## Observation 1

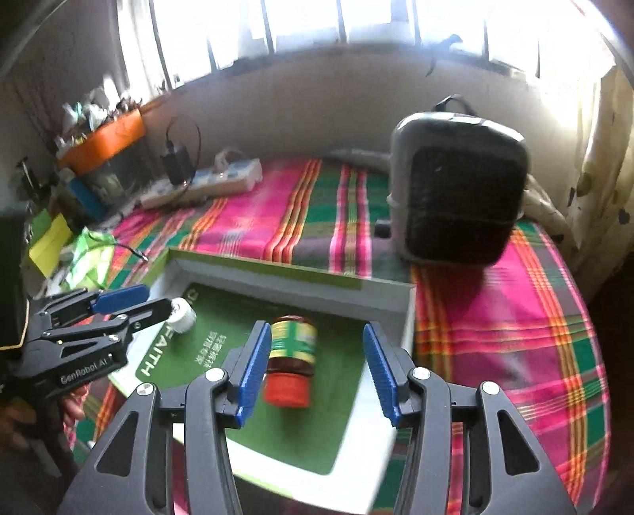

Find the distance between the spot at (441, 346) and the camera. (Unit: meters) about 0.158 m
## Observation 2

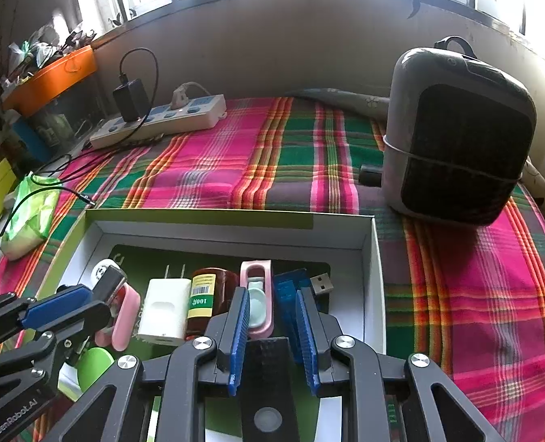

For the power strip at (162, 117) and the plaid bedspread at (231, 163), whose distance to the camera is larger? the power strip
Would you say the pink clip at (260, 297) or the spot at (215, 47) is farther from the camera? the spot at (215, 47)
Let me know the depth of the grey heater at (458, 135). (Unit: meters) about 0.116 m
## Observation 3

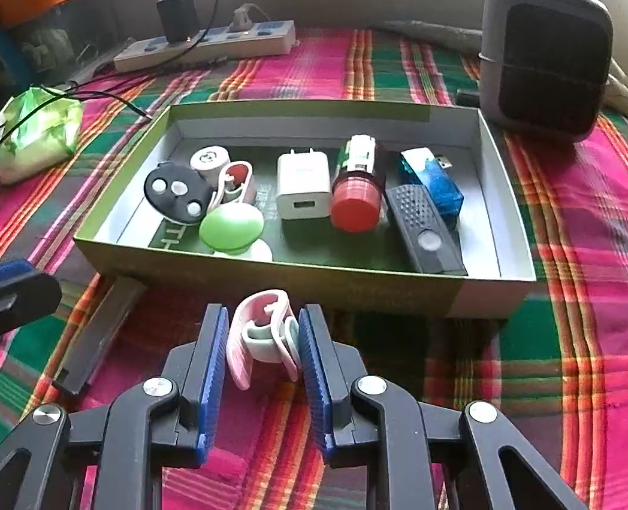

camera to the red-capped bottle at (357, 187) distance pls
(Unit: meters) about 0.195 m
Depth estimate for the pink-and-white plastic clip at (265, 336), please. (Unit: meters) about 0.123 m
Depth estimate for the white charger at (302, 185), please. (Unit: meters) about 0.211 m
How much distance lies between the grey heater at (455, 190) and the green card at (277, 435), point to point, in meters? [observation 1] about 0.209 m
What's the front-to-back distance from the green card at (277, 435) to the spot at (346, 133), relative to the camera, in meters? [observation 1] about 0.284 m
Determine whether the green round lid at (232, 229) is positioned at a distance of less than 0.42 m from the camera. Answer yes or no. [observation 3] yes
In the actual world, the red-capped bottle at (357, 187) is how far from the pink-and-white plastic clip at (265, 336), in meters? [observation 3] about 0.104 m
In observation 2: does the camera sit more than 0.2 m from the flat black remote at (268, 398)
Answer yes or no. no
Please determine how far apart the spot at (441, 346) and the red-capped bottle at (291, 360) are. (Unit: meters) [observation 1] about 0.110 m
